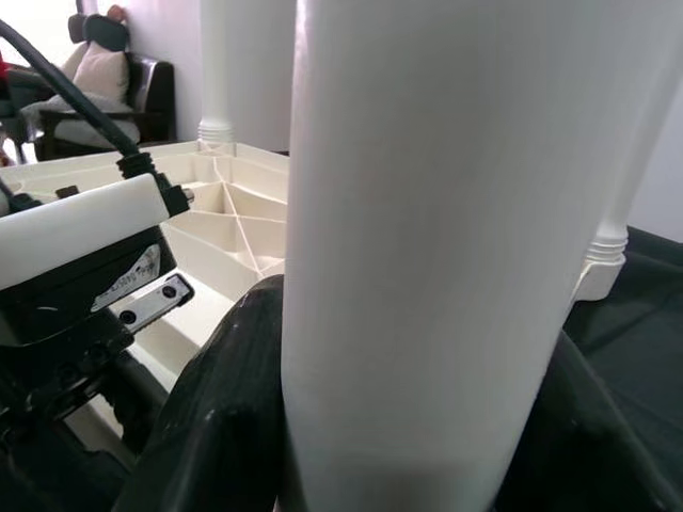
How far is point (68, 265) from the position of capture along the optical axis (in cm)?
11.1

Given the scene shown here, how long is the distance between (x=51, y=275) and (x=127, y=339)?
0.186ft

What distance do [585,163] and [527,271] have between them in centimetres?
1.5

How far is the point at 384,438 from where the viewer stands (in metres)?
0.055

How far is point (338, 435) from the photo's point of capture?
5.6cm

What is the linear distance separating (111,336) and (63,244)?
0.056m

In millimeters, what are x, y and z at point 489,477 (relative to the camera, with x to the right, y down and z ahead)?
(20, 31, 58)

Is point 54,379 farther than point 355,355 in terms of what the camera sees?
Yes

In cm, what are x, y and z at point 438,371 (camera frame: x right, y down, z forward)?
(1.2, 1.5, 5.3)

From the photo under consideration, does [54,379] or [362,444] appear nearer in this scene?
[362,444]

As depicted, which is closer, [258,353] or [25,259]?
[258,353]

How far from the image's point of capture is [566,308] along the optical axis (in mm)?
60

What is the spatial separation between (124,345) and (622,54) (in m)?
0.168

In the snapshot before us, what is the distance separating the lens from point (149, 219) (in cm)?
12.3

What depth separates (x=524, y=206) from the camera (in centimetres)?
5.3

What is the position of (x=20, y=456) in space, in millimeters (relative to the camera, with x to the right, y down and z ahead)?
(-104, 67, 140)

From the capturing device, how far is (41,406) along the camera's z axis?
139 millimetres

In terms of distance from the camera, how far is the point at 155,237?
0.126 meters

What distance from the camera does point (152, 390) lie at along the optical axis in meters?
0.179

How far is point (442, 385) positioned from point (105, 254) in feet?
0.333
